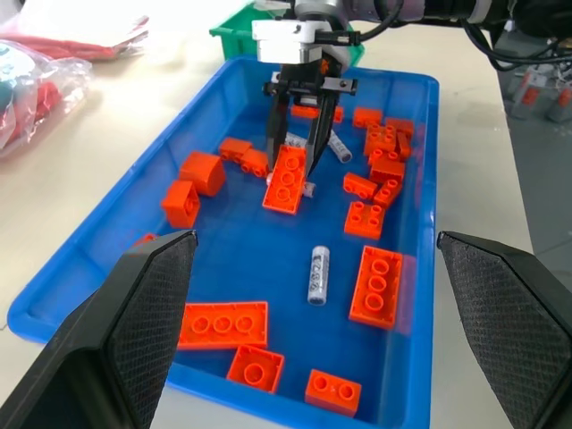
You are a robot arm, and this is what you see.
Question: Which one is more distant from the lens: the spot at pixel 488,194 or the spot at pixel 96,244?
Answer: Comparing the spot at pixel 96,244 and the spot at pixel 488,194, the more distant object is the spot at pixel 488,194.

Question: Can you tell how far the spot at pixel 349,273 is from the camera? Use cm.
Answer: In camera coordinates, the spot at pixel 349,273 has a depth of 26.0 cm.

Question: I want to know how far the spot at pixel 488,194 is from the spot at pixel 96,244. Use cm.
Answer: Measured point to point, the spot at pixel 488,194 and the spot at pixel 96,244 are 33.0 cm apart.

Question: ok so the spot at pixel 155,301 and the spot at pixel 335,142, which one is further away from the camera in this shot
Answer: Between the spot at pixel 335,142 and the spot at pixel 155,301, the one that lies farther from the camera is the spot at pixel 335,142.

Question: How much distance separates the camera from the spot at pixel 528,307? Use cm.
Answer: The camera's distance to the spot at pixel 528,307 comes out to 6.5 cm.

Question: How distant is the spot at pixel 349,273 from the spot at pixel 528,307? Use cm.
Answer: The distance from the spot at pixel 528,307 to the spot at pixel 349,273 is 19.7 cm.

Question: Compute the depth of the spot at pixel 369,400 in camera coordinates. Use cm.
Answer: Measured from the camera, the spot at pixel 369,400 is 20.2 cm away.

